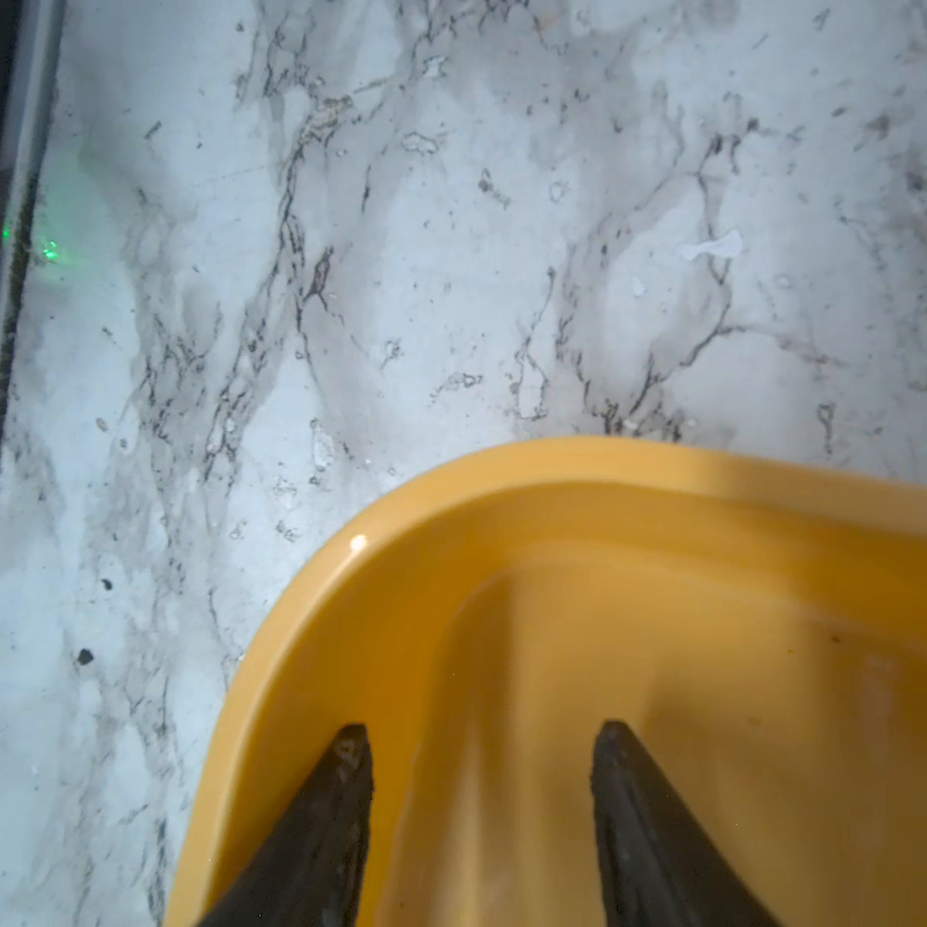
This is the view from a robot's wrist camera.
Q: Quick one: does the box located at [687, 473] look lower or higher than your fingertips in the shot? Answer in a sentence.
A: In the shot, the box located at [687, 473] appears higher than the fingertips.
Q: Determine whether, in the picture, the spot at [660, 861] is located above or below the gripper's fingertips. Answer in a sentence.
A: In the picture, the spot at [660, 861] is below the gripper's fingertips.
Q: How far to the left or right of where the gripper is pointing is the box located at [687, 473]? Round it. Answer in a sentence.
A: In the left-right direction, the box located at [687, 473] is displaced from the claw by 3 centimeters to the right.
